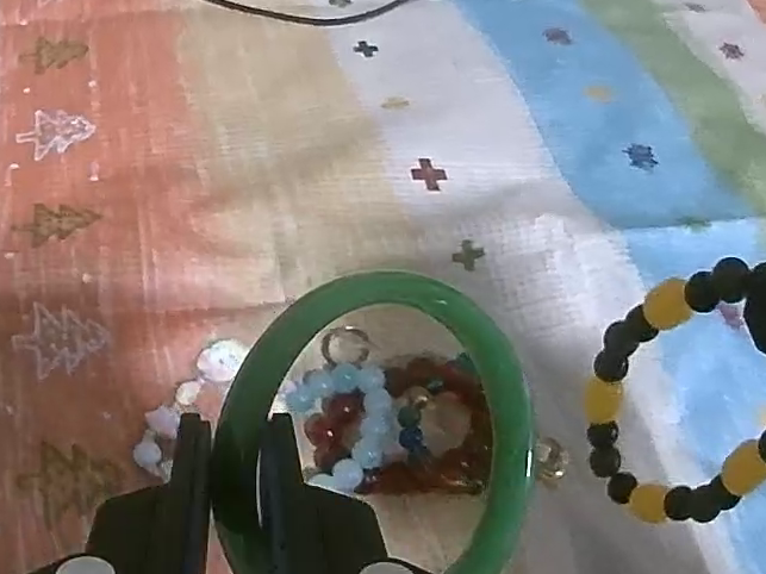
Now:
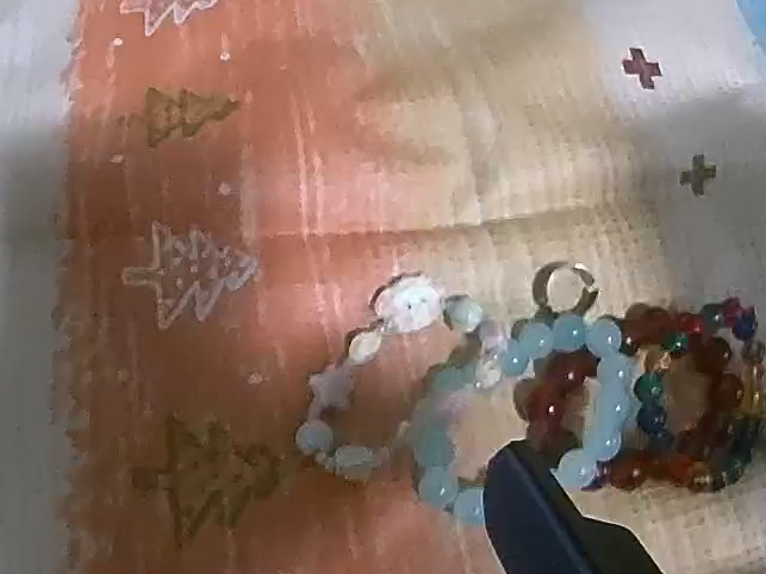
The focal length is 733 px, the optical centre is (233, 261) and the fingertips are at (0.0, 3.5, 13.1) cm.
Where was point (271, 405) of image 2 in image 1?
[117, 432]
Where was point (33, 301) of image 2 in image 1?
out of view
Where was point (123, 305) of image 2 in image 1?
[12, 362]
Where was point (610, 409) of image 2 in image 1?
[373, 431]
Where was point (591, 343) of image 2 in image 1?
[361, 385]
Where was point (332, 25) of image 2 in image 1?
[181, 153]
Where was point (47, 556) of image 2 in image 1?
out of view
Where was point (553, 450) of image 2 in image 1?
[330, 463]
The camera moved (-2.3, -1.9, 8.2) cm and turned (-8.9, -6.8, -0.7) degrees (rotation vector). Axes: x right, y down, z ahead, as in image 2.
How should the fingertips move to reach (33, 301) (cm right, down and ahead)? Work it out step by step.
Same point in image 1: out of view, so can't triangulate
Depth ≈ 22.6 cm
Right of the camera = (x - centre x) · depth / focal length = (33 - 233) · 22.6 / 733 = -6.2 cm
Down from the camera = (y - centre y) · depth / focal length = (301 - 261) · 22.6 / 733 = 1.2 cm
From the fingertips = (right, down, depth) - fingertips = (-6.2, 1.2, 22.6) - (0.0, 3.5, 13.1) = (-6.2, -2.3, 9.5) cm
Would the fingertips close on that exact spot? no
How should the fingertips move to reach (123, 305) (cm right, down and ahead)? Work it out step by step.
Same point in image 1: (12, 362)
Lens distortion: too large to triangulate
Depth ≈ 22.5 cm
Right of the camera = (x - centre x) · depth / focal length = (123 - 233) · 22.5 / 733 = -3.4 cm
Down from the camera = (y - centre y) · depth / focal length = (305 - 261) · 22.5 / 733 = 1.4 cm
From the fingertips = (right, down, depth) - fingertips = (-3.4, 1.4, 22.5) - (0.0, 3.5, 13.1) = (-3.4, -2.1, 9.4) cm
Would the fingertips close on that exact spot? no
